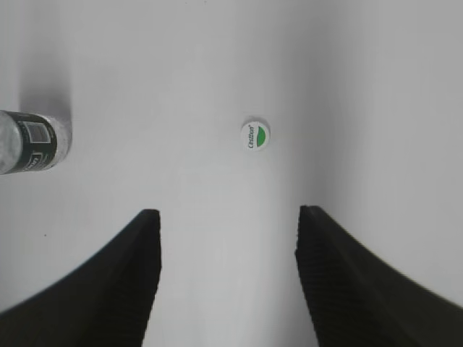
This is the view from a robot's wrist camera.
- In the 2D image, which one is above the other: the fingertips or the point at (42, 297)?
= the fingertips
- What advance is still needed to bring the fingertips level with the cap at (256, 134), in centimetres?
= 24.3
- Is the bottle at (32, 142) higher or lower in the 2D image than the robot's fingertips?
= higher
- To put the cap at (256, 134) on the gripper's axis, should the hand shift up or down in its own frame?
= down
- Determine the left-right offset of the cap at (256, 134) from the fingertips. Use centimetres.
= right 3.2
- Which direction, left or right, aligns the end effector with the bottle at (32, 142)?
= left
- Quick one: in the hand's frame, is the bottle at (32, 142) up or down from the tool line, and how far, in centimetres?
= down 4.8
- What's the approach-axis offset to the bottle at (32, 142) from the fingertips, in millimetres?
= 211
